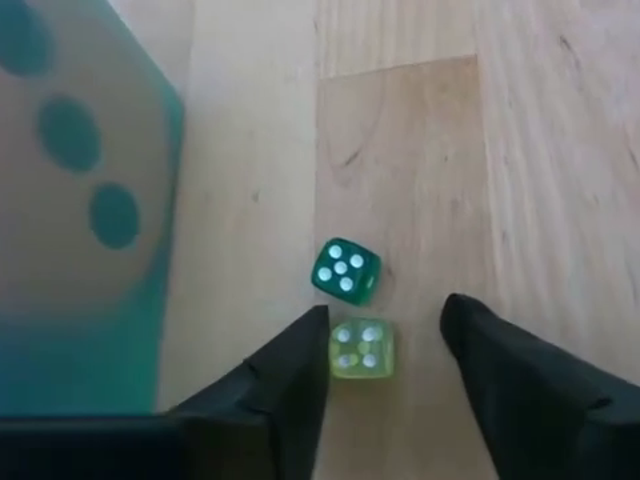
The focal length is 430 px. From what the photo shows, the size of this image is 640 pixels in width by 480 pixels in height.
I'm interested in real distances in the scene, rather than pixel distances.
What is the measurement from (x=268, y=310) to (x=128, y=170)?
0.178 ft

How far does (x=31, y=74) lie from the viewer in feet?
0.31

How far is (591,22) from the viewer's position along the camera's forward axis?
114 mm

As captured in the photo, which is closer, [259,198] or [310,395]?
[310,395]

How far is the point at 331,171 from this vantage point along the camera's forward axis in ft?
0.42

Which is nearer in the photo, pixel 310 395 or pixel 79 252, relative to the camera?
pixel 310 395

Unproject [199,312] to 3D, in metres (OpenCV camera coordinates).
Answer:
(-0.036, 0.022, 0.133)

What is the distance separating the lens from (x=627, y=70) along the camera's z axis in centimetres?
10.9

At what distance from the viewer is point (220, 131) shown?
0.460ft

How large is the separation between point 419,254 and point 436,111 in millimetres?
41

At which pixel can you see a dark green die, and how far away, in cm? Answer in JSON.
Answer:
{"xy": [346, 271], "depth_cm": 11.1}

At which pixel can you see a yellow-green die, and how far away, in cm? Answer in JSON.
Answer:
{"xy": [362, 350], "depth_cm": 10.6}

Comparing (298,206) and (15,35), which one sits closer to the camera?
(15,35)

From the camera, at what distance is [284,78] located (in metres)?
0.14

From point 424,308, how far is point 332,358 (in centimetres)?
2.8

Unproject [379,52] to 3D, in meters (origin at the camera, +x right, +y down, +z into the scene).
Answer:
(0.018, -0.056, 0.129)

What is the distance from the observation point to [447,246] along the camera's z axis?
0.377 feet

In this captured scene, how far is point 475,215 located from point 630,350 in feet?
0.16

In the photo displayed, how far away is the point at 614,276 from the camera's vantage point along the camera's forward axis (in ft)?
0.34
